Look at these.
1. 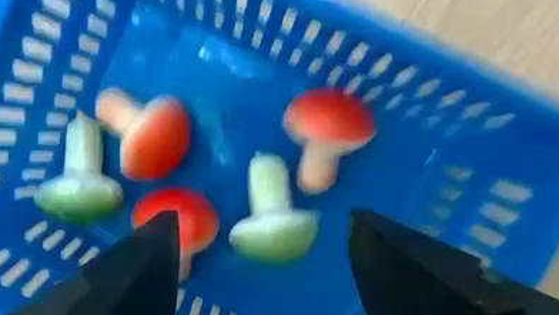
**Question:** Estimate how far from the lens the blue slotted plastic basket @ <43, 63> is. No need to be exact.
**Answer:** Around 13 cm

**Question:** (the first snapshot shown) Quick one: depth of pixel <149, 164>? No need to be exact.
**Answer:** Around 15 cm

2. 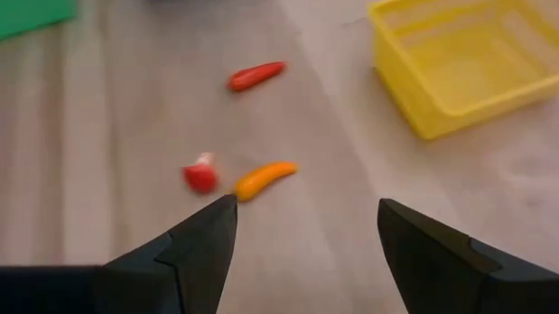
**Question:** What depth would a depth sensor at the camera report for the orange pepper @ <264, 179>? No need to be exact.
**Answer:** Around 22 cm

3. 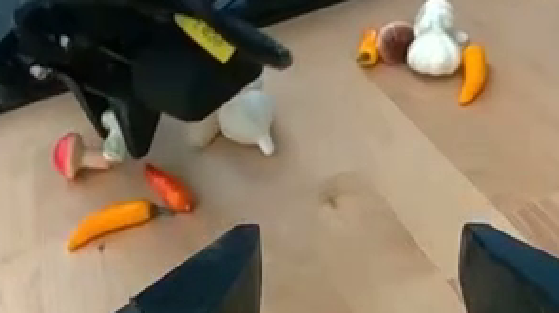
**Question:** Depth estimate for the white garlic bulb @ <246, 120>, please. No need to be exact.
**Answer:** Around 38 cm

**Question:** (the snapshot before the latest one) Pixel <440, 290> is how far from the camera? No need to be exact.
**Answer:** Around 7 cm

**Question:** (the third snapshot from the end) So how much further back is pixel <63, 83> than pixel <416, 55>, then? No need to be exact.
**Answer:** Around 3 cm

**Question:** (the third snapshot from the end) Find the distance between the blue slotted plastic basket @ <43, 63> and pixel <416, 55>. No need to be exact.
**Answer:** Around 10 cm

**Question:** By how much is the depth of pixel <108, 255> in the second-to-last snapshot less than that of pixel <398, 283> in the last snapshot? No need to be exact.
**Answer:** 8 cm

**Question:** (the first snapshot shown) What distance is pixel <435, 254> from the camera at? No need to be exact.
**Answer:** Around 8 cm

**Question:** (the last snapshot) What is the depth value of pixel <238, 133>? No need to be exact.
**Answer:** Around 38 cm

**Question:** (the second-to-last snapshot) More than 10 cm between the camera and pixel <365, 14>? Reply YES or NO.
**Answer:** YES

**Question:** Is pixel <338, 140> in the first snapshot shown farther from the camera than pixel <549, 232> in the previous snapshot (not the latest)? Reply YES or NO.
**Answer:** NO

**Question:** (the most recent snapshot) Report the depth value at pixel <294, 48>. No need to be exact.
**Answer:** Around 48 cm

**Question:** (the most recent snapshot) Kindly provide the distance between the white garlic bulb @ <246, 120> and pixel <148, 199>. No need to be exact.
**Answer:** Around 8 cm

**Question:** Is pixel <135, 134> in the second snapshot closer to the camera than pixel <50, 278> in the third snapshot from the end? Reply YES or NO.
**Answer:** NO

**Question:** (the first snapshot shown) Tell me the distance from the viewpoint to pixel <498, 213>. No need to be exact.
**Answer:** Around 14 cm

